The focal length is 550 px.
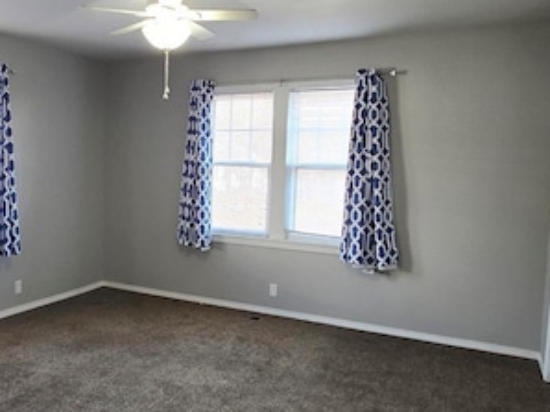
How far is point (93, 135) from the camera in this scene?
18.8 ft

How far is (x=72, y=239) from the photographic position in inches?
218

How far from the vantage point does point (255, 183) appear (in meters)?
5.48

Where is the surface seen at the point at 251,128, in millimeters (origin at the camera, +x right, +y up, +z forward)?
(-257, 760, 5447)

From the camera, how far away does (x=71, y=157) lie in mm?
5426

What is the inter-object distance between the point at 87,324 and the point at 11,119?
1962 millimetres

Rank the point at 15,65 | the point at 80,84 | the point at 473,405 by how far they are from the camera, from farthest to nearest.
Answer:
the point at 80,84
the point at 15,65
the point at 473,405

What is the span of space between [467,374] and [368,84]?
91.8 inches

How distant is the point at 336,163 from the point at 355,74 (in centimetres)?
78

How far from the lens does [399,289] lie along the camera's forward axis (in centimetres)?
500

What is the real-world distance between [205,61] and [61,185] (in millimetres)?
1924

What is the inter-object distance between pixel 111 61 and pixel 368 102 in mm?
2792

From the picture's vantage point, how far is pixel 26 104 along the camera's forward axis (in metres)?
4.77

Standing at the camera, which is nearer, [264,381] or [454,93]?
[264,381]

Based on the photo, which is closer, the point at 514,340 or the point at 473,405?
the point at 473,405

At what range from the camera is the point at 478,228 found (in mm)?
4777

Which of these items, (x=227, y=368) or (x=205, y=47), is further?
(x=205, y=47)

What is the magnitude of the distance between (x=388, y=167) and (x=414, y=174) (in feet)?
0.72

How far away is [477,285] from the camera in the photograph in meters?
4.81

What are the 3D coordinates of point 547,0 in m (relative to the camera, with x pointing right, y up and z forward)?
(1.69, 1.32, 3.96)

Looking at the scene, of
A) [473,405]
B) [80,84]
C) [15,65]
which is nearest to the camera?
[473,405]

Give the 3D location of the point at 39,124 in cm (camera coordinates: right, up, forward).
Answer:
(-226, 78, 495)

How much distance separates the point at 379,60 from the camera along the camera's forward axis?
4.94 metres
